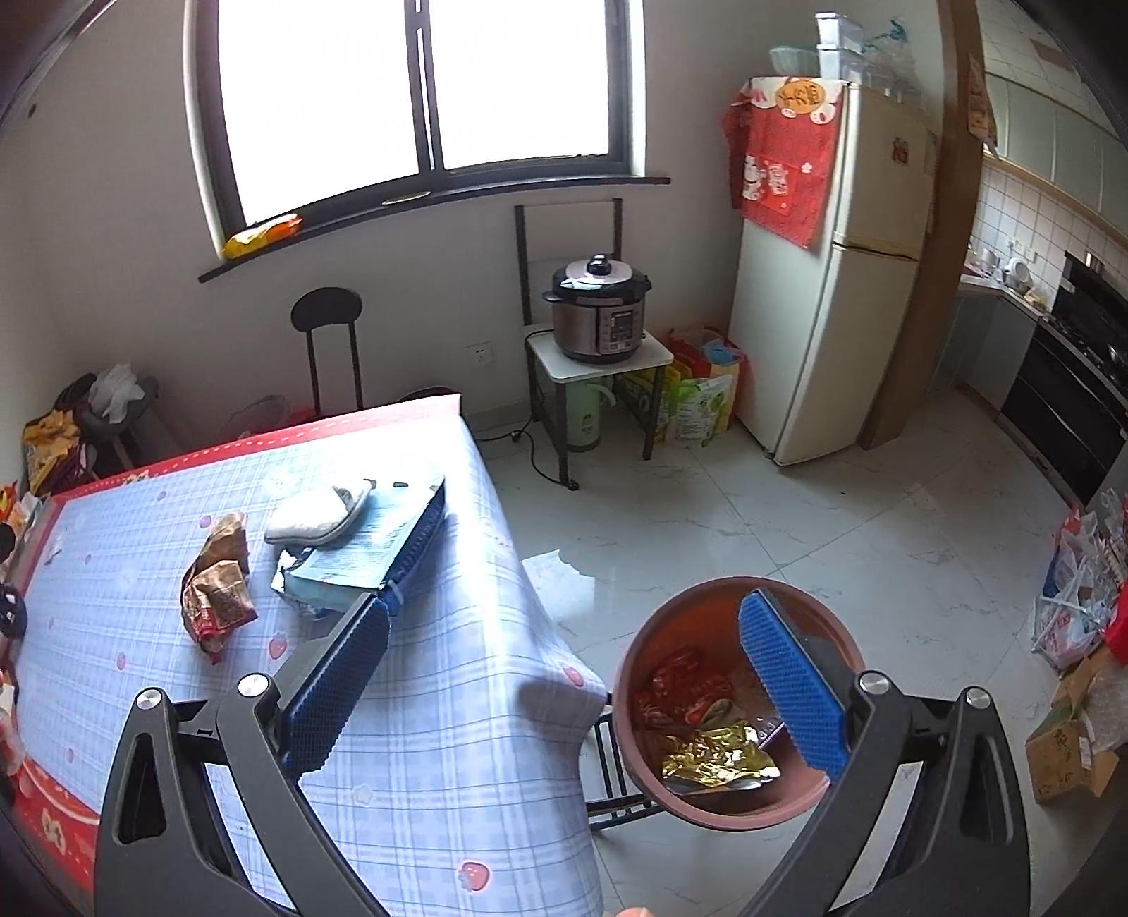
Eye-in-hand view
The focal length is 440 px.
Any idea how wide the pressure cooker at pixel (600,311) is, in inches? I'd estimate 11.2 inches.
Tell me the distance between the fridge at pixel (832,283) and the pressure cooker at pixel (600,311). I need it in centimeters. My estimate is 69.8 centimeters.
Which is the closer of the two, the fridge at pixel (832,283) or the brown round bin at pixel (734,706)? That would be the brown round bin.
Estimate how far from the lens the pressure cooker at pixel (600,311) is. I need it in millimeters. Somewhere near 1103 millimeters.
